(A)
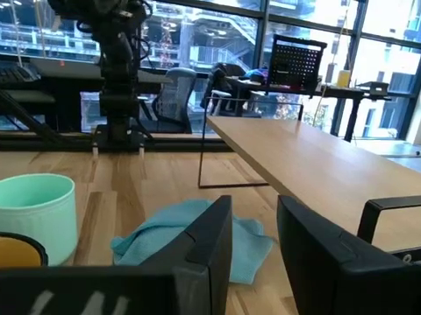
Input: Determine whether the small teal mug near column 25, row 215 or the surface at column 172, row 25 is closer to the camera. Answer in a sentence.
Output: For the small teal mug near column 25, row 215 versus the surface at column 172, row 25, closer to the camera is the small teal mug near column 25, row 215.
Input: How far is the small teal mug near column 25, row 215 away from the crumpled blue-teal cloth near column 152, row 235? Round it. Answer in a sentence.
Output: The segment joining the small teal mug near column 25, row 215 and the crumpled blue-teal cloth near column 152, row 235 has a length of 13 centimetres.
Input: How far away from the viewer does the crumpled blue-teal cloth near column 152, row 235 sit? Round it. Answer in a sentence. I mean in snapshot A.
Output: The photo places the crumpled blue-teal cloth near column 152, row 235 at a depth of 33 centimetres.
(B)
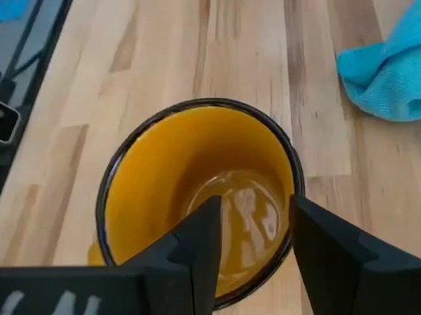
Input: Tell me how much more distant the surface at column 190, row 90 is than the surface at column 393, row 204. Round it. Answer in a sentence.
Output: Along the optical axis, the surface at column 190, row 90 is offset behind the surface at column 393, row 204 by 10 centimetres.
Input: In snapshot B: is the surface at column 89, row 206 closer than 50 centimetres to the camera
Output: yep
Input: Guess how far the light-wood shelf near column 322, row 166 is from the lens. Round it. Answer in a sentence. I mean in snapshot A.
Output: Relative to the camera, the light-wood shelf near column 322, row 166 sits at a depth of 32 centimetres.
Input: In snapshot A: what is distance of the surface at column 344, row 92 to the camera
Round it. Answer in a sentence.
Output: Measured from the camera, the surface at column 344, row 92 is 283 centimetres away.
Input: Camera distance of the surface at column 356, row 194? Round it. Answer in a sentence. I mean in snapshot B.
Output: The camera's distance to the surface at column 356, row 194 comes out to 21 centimetres.
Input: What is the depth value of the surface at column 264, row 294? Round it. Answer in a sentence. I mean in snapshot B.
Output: The surface at column 264, row 294 sits 21 centimetres from the camera.
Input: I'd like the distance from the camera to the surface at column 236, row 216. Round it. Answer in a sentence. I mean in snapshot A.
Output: The z-distance from the camera to the surface at column 236, row 216 is 45 centimetres.
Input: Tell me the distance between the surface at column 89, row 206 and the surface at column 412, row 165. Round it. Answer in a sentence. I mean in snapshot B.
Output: As the crow flies, the surface at column 89, row 206 to the surface at column 412, row 165 is 29 centimetres.
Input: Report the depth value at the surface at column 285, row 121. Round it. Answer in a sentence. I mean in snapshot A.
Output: As far as I can tell, the surface at column 285, row 121 is 54 centimetres from the camera.
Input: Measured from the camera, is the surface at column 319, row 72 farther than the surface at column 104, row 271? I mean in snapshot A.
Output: yep
